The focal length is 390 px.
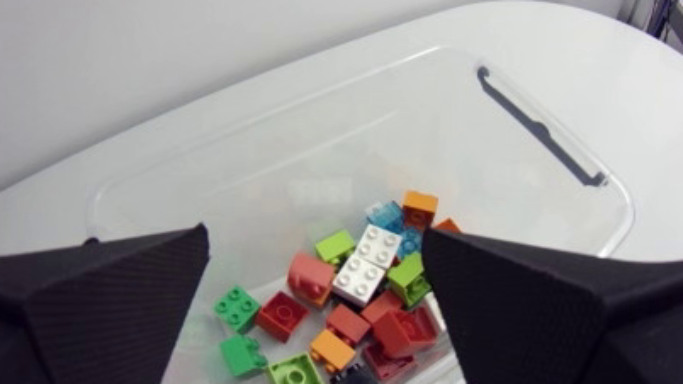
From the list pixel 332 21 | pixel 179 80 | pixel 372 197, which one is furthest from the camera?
pixel 332 21

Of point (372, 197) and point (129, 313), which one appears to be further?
point (372, 197)

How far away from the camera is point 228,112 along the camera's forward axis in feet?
1.56

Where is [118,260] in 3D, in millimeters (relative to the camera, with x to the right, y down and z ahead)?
(-40, 14, 61)

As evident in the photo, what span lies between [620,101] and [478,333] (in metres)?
0.60

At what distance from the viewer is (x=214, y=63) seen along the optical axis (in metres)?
0.48

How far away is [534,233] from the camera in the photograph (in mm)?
270

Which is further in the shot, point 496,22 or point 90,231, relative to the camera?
point 496,22

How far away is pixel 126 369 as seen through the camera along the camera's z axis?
6.4 centimetres

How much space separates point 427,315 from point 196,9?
41.3cm

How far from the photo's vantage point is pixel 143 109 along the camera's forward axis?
0.47 m

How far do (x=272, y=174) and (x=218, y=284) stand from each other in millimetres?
123

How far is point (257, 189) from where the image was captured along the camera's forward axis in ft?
0.85

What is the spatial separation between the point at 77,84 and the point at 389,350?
0.45 metres

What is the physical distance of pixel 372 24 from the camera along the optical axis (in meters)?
0.57

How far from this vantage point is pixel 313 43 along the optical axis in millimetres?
540

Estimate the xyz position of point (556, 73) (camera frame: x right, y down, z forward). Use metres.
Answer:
(0.340, -0.171, 0.515)

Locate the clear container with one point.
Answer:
(532, 129)
